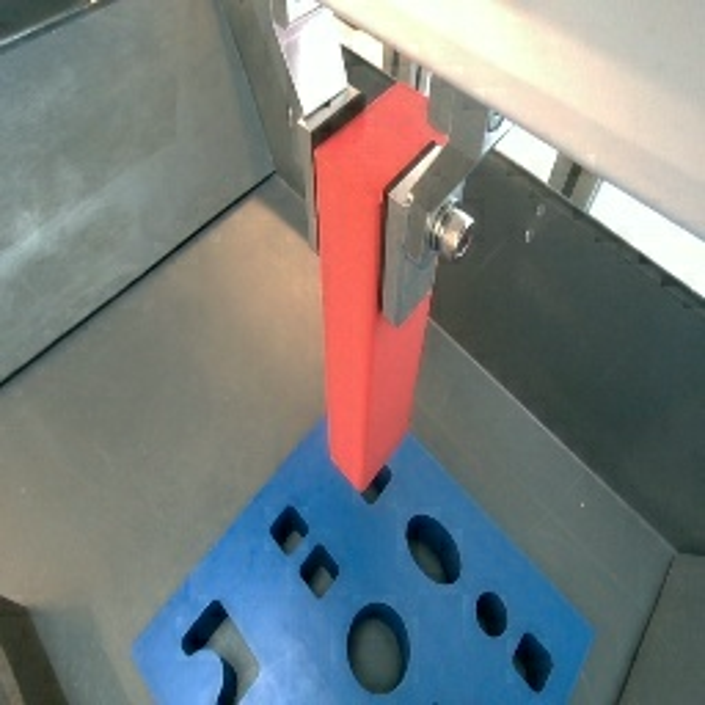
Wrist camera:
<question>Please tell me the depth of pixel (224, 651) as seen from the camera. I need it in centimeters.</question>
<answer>32.6</answer>
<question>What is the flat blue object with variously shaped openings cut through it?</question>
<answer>It is a board or plate with shaped holes, like a shape-sorting board.</answer>
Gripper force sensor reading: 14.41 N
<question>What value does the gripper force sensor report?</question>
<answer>The gripper force sensor reports 14.41 N.</answer>
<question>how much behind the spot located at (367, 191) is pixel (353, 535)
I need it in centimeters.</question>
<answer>20.5</answer>
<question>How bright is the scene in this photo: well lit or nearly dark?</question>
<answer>Well lit</answer>
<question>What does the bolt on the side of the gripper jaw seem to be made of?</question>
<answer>The bolt seems to be made of shiny metal.</answer>
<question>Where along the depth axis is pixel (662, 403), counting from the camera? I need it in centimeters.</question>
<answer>33.9</answer>
